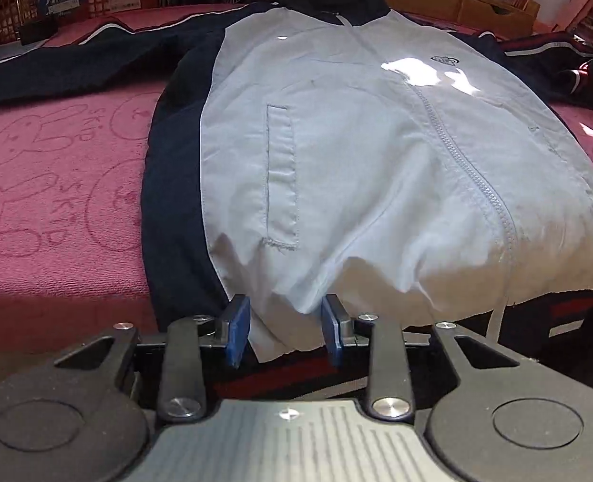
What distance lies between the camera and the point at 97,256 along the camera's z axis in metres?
0.176

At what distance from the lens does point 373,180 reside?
21.2cm

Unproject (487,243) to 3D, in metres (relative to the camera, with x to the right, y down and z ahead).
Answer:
(0.112, 0.003, 0.188)

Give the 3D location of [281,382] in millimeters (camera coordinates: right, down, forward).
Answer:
(-8, 72, 173)

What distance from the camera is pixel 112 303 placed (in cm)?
16.8

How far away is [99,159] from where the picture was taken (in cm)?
22.8

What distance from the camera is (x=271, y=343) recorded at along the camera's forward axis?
167 millimetres

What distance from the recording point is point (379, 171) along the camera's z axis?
21.8 cm

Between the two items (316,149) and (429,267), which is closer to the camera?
(429,267)

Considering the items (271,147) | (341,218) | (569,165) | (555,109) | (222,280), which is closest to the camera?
(222,280)

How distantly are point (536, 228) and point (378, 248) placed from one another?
0.118m

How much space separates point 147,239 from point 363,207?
118 millimetres

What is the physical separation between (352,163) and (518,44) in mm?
593

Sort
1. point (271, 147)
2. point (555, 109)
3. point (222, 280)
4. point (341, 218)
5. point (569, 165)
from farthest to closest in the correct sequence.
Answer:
point (555, 109), point (569, 165), point (271, 147), point (341, 218), point (222, 280)

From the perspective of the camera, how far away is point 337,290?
0.553ft

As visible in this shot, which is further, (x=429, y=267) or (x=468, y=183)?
(x=468, y=183)

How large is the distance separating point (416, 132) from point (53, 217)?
265 mm

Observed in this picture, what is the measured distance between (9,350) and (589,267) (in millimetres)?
421

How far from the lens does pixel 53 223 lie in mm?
186

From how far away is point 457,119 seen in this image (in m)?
0.278

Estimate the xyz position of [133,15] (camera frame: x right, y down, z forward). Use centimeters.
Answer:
(-27.2, -37.2, 46.3)

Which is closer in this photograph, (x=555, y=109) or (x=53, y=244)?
(x=53, y=244)

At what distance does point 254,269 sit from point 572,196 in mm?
254
